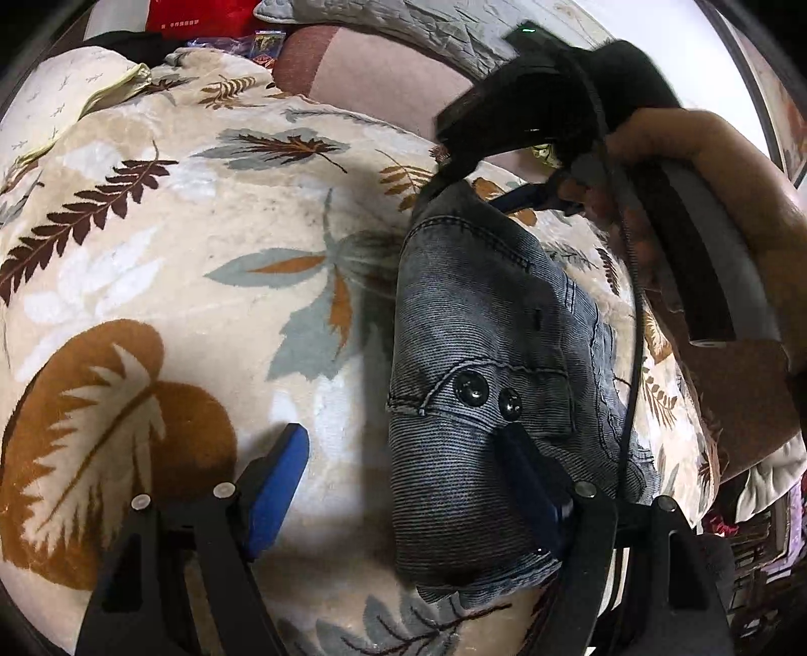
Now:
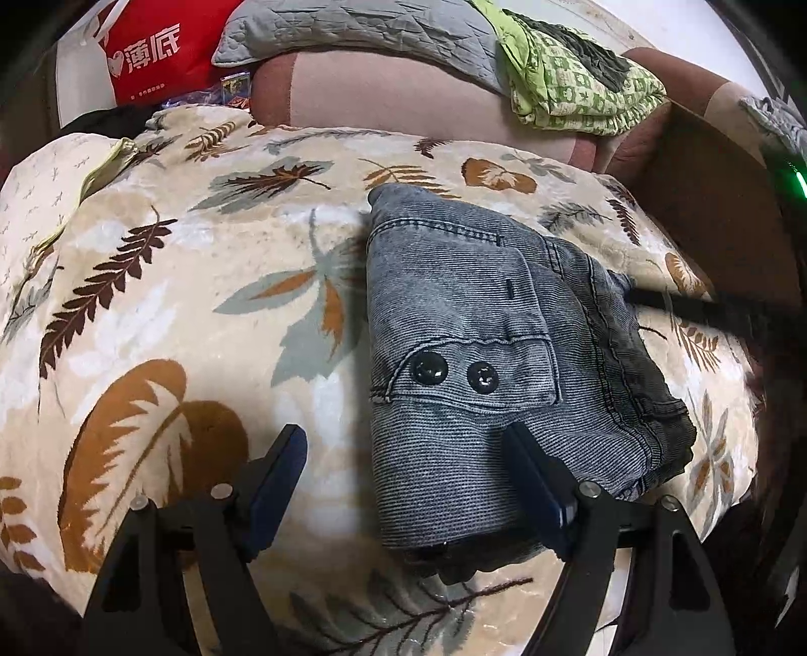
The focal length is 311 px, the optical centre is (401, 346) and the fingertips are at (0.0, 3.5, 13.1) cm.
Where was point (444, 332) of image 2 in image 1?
[485, 352]
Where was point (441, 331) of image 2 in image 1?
[482, 351]
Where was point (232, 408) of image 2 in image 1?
[217, 399]
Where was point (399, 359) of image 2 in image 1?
[442, 372]
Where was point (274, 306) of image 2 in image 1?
[276, 285]
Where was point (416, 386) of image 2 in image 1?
[459, 405]
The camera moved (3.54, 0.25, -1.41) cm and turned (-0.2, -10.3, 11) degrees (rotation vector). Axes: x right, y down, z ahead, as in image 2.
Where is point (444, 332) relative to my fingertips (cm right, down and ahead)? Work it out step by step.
Same point in image 1: (485, 352)
Lens distortion: small
Corrected for the turn = (485, 352) rotated by (0.2, 10.3, -11) degrees = (548, 328)
Disparity in x = 548 - 444 = 104 px
Pixels from centre = 548 - 401 = 147 px
Depth = (focal length * move right - pixels from centre * move ahead) / disparity = (311 * 3.54 - 147 * (-1.41)) / 104 = (1100.94 - (-207.27)) / 104 = 1308.21 / 104 = 12.6 cm
Right of the camera = (x - centre x) * depth / focal length = (444 - 401) * 12.6 / 311 = 1.7 cm
Down from the camera = (y - centre y) * depth / focal length = (332 - 346) * 12.6 / 311 = -0.6 cm
From the fingertips = (right, down, depth) - fingertips = (1.7, -0.6, 12.6) - (0.0, 3.5, 13.1) = (1.7, -4.1, -0.5) cm
Would the fingertips close on that exact spot? no
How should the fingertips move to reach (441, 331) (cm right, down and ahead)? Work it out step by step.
Same point in image 1: (482, 351)
Lens distortion: small
Corrected for the turn = (482, 351) rotated by (0.2, 10.3, -11) degrees = (544, 328)
Disparity in x = 544 - 441 = 103 px
Pixels from centre = 544 - 401 = 143 px
Depth = (focal length * move right - pixels from centre * move ahead) / disparity = (311 * 3.54 - 143 * (-1.41)) / 103 = (1100.94 - (-201.63)) / 103 = 1302.57 / 103 = 12.6 cm
Right of the camera = (x - centre x) * depth / focal length = (441 - 401) * 12.6 / 311 = 1.6 cm
Down from the camera = (y - centre y) * depth / focal length = (331 - 346) * 12.6 / 311 = -0.6 cm
From the fingertips = (right, down, depth) - fingertips = (1.6, -0.6, 12.6) - (0.0, 3.5, 13.1) = (1.6, -4.1, -0.5) cm
Would the fingertips close on that exact spot? no
